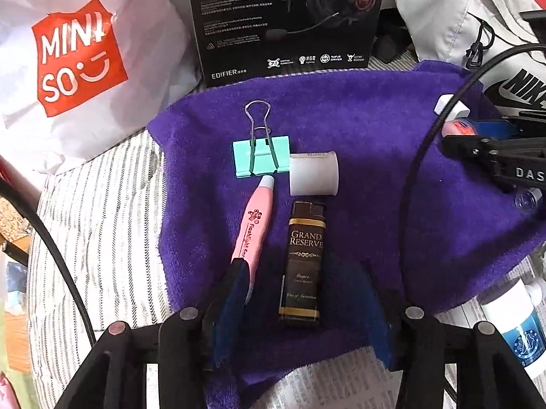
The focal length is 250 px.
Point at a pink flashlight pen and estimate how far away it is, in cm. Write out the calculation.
Pixel: (256, 217)
Endpoints: (239, 234), (263, 240)
Span in the image = √((263 - 239)² + (240 - 234)²) = 25 px
Physical span ≈ 1.5 cm
Distance from the camera = focal length × physical span / span in the image = 250 × 1.5 / 25 = 15.0 cm
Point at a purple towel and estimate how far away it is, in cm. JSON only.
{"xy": [466, 236], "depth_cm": 16.5}
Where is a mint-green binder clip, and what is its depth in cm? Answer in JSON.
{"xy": [260, 156], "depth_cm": 18.2}
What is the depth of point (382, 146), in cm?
21.1
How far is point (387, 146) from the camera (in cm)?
21.1
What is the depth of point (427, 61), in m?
0.253
